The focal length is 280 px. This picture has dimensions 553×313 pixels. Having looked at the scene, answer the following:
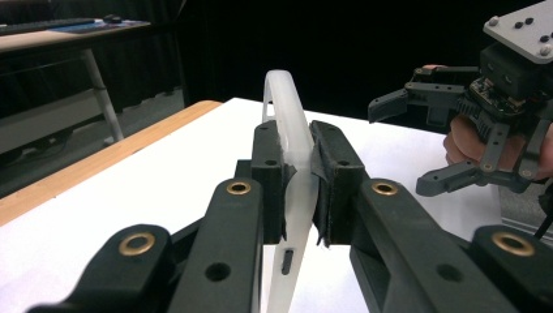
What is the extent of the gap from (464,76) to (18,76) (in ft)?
6.323

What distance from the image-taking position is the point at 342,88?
3.449 feet

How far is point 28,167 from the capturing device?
1.601 meters

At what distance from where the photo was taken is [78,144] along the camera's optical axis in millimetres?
1828

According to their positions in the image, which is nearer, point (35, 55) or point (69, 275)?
point (69, 275)

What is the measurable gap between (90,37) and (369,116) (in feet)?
3.755

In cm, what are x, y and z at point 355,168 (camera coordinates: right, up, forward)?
(2.3, -0.3, 8.1)

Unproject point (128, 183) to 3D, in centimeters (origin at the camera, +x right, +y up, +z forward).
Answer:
(-20.6, -3.7, 39.3)

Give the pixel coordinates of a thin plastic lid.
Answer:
[287,123]

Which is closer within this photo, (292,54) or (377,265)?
(377,265)

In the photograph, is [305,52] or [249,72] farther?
[249,72]

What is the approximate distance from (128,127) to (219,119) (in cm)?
174.1

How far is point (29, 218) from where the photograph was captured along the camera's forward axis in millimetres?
338

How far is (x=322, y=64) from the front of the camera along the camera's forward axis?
1068 mm

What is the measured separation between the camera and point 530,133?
0.215 meters

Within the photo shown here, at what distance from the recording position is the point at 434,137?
1.546ft

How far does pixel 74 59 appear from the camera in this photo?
5.386ft

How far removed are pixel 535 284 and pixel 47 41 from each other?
1298 millimetres
